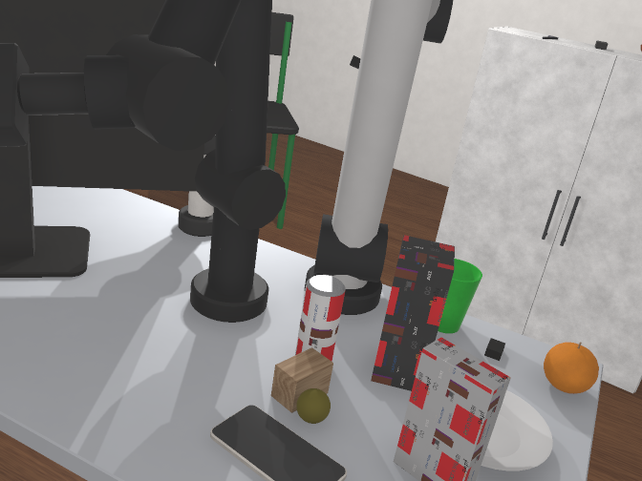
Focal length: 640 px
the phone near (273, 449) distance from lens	29.1 inches
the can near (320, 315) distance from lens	33.2 inches
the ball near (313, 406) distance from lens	30.6 inches
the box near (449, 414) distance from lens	26.9 inches
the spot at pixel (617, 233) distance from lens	76.7 inches
